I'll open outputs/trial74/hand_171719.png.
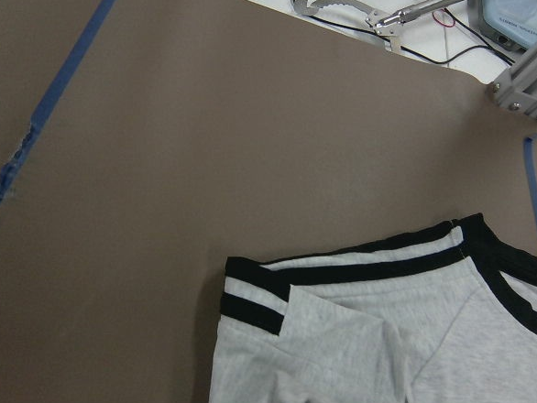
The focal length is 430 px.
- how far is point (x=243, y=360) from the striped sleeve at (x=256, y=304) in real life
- 0.034 m or so.
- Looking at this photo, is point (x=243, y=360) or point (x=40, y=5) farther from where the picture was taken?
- point (x=40, y=5)
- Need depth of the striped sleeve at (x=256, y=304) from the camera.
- It's roughly 0.263 m from the lens.
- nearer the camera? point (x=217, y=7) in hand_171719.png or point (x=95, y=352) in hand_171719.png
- It's point (x=95, y=352) in hand_171719.png.
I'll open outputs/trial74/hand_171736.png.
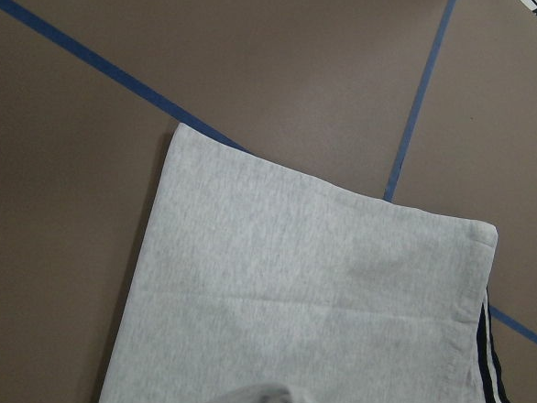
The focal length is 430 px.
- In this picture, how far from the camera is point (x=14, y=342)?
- Close to 0.258 m.
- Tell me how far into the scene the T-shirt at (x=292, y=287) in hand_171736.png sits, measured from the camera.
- It's 0.346 m away.
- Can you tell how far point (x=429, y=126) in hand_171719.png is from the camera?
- Approximately 0.393 m.
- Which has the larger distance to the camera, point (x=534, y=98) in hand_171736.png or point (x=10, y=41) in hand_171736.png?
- Point (x=534, y=98) in hand_171736.png is further away.
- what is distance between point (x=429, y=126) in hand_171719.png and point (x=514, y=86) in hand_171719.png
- It comes to 0.094 m.
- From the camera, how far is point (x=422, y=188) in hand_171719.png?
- Close to 0.355 m.
